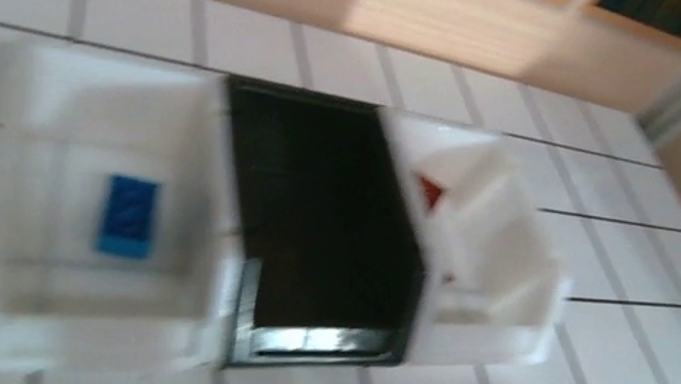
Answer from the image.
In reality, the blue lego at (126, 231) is 2.9 cm wide.
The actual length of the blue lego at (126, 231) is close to 5.1 cm.
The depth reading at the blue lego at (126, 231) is 34.6 cm.
